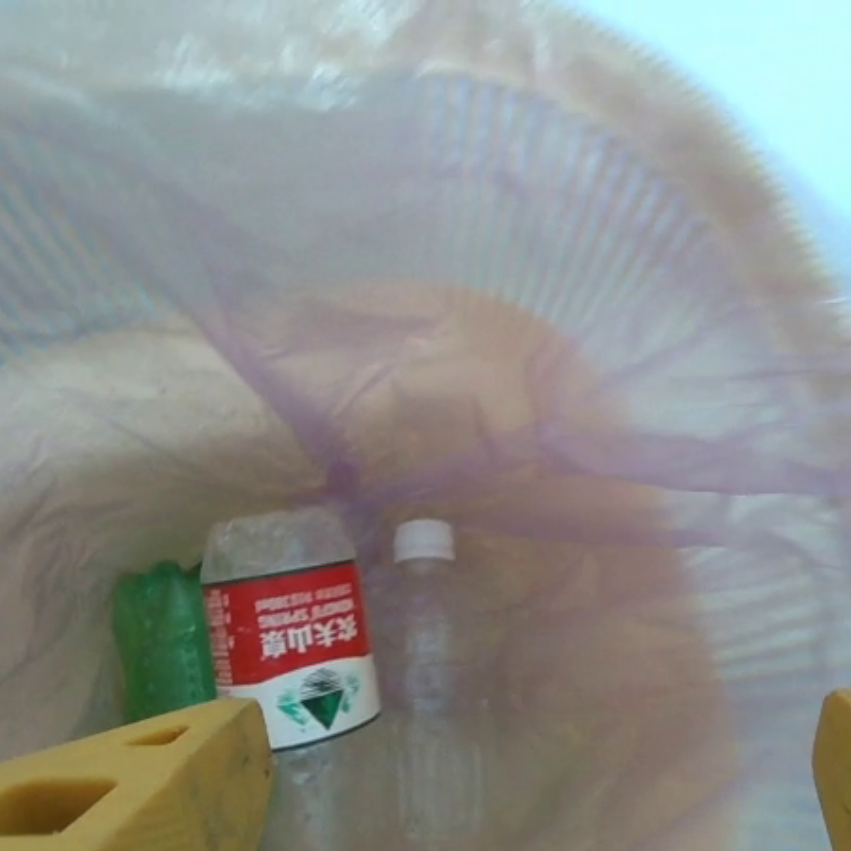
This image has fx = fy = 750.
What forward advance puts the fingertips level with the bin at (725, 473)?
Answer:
Still 9.7 cm.
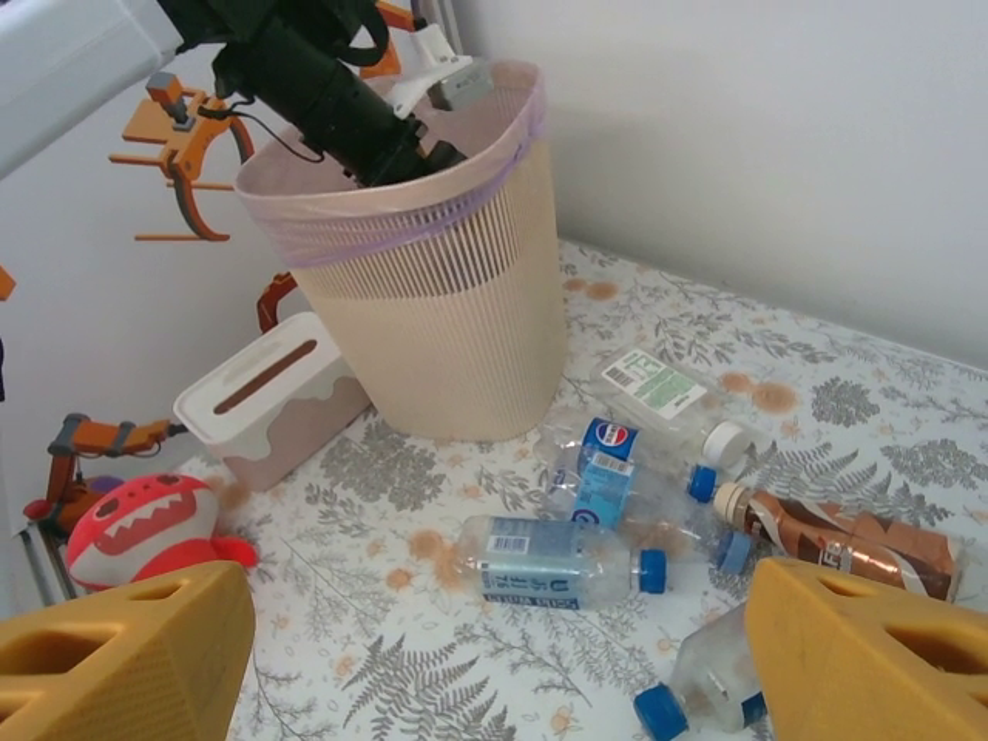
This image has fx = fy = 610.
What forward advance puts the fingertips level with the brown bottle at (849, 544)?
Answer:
Still 25.0 cm.
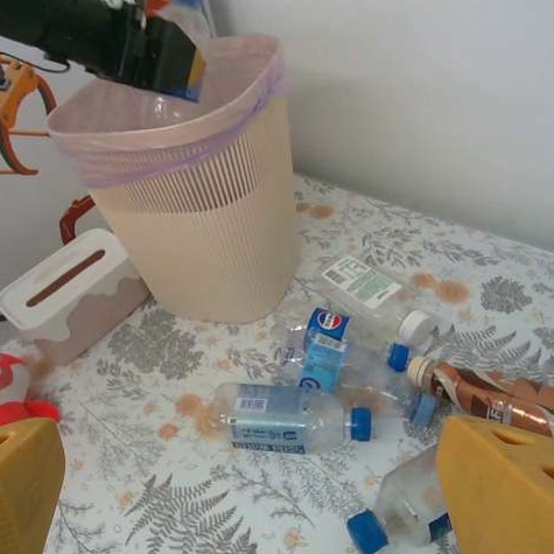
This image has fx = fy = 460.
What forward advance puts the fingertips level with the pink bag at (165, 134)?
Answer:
Still 35.6 cm.
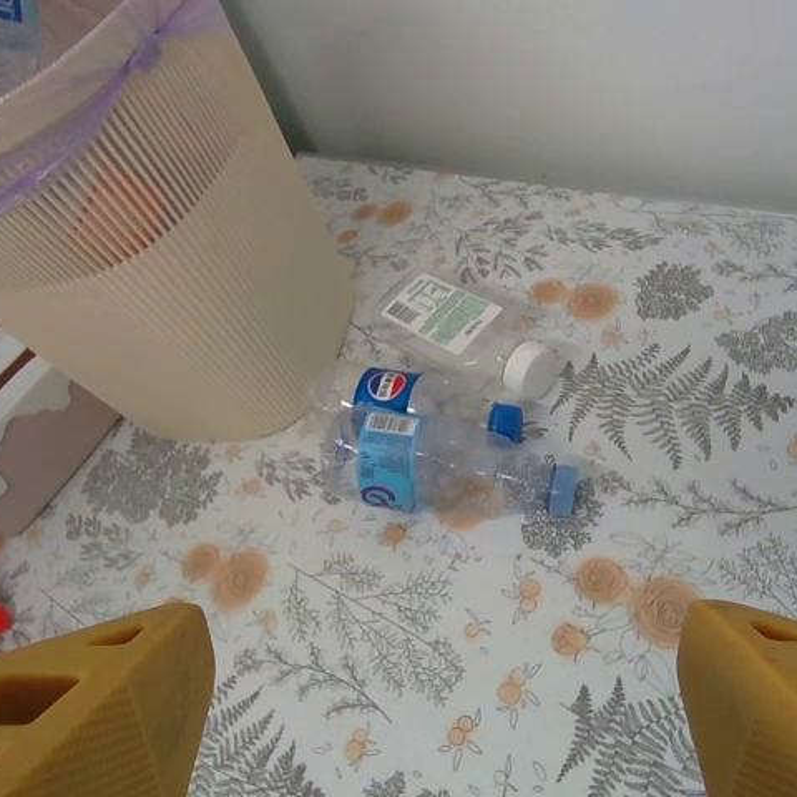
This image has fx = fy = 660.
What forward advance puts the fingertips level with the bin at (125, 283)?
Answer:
Still 32.1 cm.
